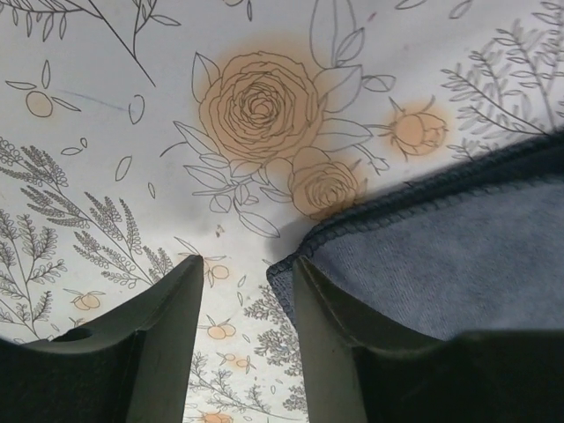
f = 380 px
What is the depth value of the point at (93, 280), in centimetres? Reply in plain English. Seen from the camera, the point at (93, 280) lies at a depth of 17.2 centimetres.
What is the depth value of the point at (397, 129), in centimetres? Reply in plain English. Seen from the camera, the point at (397, 129) lies at a depth of 13.8 centimetres.
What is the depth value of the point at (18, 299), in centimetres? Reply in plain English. Seen from the camera, the point at (18, 299) lies at a depth of 17.7 centimetres.
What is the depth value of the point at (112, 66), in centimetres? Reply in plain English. Seen from the camera, the point at (112, 66) lies at a depth of 11.9 centimetres.
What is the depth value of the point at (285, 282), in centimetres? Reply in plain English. Seen from the camera, the point at (285, 282) lies at a depth of 17.0 centimetres.
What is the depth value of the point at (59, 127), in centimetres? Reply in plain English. Seen from the camera, the point at (59, 127) lies at a depth of 13.0 centimetres.
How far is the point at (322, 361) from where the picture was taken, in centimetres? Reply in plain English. From where the picture was taken, the point at (322, 361) is about 9.4 centimetres away.
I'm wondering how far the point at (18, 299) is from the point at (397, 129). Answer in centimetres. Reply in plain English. The straight-line distance between the point at (397, 129) and the point at (18, 299) is 19.0 centimetres.
